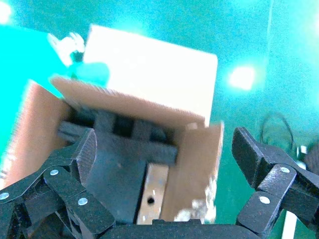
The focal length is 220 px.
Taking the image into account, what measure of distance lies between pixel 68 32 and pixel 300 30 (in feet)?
1.81

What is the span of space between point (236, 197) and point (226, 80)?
0.28 metres

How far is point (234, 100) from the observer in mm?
517

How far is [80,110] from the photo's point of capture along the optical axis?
0.44m

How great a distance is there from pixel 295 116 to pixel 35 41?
0.62 m

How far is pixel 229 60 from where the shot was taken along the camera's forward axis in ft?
1.69

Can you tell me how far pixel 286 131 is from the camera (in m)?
0.54

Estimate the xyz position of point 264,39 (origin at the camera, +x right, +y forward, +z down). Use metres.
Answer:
(0.252, 0.532, -0.194)

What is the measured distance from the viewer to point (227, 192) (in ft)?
1.68

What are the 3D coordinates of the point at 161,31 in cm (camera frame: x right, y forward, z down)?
(0.3, 48.6, -19.7)

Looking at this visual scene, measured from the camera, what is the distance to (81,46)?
0.45m

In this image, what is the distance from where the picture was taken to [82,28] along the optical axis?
45.5cm

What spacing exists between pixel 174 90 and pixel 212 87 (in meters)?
0.09

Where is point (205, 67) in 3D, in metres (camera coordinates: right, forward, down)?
(0.104, 0.502, -0.119)

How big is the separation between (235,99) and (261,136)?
4.35 inches

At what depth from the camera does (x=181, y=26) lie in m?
0.49

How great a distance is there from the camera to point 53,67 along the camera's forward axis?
443 mm

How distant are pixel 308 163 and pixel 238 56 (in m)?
0.32
